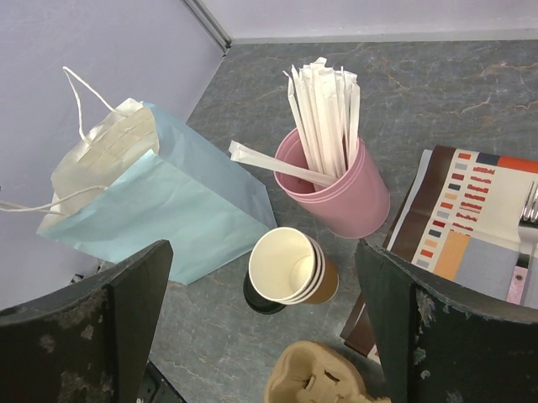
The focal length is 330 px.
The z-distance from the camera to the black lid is 50.5 cm.
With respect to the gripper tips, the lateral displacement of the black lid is 1.1 cm to the left.
